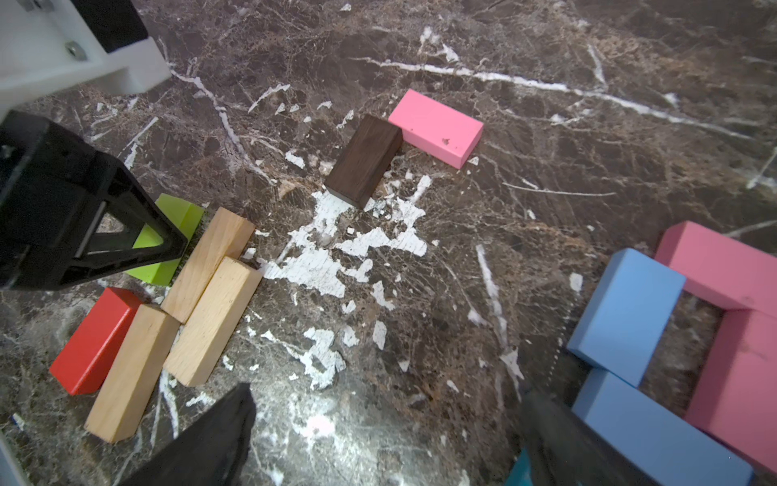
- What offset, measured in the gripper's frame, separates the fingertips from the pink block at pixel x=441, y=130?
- Right: 3.6 cm / up: 6.9 cm / forward: 13.6 cm
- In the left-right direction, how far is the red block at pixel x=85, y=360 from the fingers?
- Left: 20.3 cm
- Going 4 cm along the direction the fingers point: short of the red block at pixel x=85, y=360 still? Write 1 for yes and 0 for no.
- 1
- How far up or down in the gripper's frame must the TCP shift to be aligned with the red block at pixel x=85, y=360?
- Down: 5.9 cm
